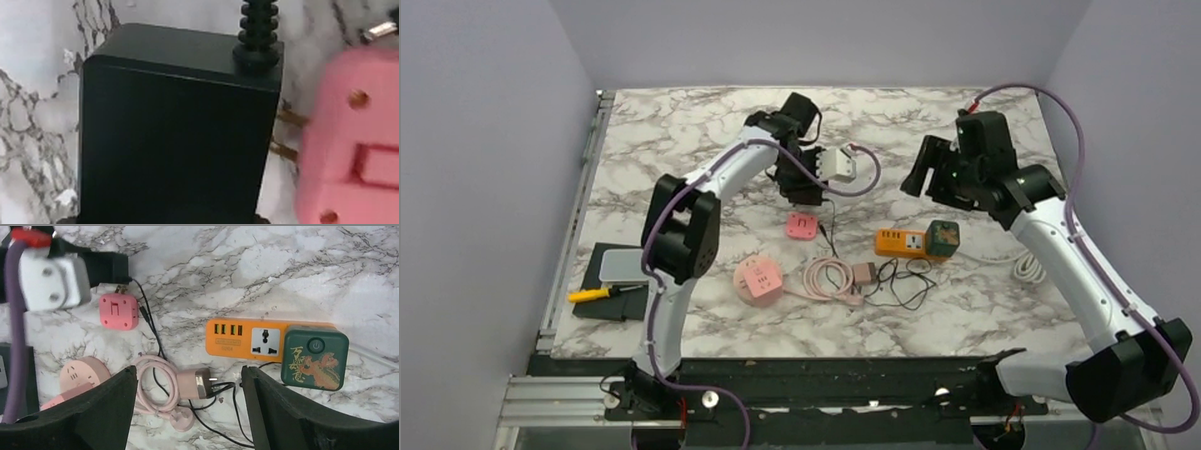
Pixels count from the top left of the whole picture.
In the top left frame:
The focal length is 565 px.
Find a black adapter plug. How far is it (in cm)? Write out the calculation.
Pixel: (168, 164)
Edge pixels: (79, 154), (259, 191)
Size in pixels = sqrt((259 - 79)**2 + (191 - 154)**2) = 184 px
Actual size ~ 4.5 cm
Depth = focal length * actual size / size in pixels = 565 * 4.5 / 184 = 13.8 cm
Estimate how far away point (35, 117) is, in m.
0.204
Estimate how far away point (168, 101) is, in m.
0.126
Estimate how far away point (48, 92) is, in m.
0.199
